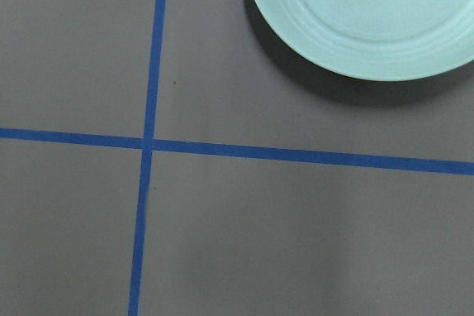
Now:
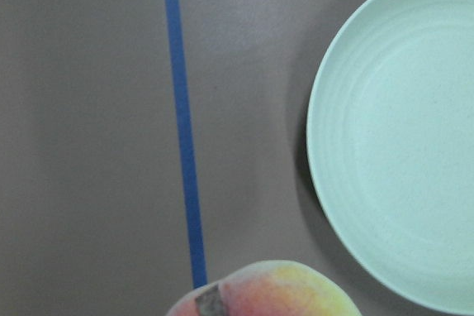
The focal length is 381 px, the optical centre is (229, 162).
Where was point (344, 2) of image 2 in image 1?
out of view
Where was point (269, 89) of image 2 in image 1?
out of view
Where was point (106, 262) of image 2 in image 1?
[83, 24]
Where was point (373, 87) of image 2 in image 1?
out of view
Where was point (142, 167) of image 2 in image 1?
out of view
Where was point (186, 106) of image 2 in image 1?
out of view
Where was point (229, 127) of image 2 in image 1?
out of view
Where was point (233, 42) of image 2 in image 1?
out of view
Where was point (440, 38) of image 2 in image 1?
out of view
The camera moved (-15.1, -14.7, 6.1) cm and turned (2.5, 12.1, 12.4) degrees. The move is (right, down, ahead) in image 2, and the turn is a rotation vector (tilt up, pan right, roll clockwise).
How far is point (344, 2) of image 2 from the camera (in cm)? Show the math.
In image 1: out of view, so can't triangulate
Depth by eye ≈ 28.2 cm
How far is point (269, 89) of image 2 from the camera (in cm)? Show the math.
In image 1: out of view, so can't triangulate
Depth by eye ≈ 27.8 cm
